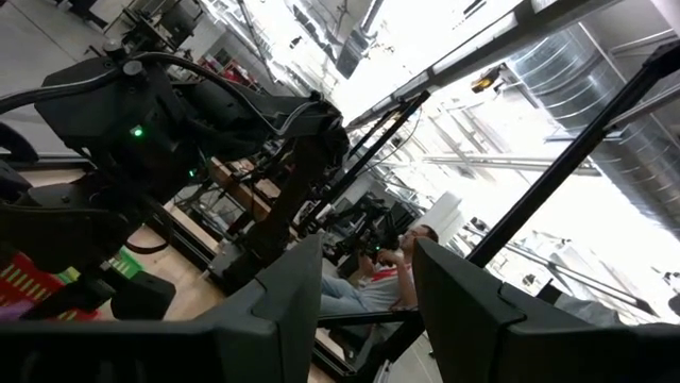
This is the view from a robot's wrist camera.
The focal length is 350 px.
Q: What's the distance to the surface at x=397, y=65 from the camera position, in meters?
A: 4.452 m
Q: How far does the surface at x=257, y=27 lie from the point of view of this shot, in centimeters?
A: 510.7 cm
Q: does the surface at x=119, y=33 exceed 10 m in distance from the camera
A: No
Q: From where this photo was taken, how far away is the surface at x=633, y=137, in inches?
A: 84.9 in
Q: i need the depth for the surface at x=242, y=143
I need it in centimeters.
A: 31.5 cm
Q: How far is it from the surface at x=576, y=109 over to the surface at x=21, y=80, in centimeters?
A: 417.5 cm
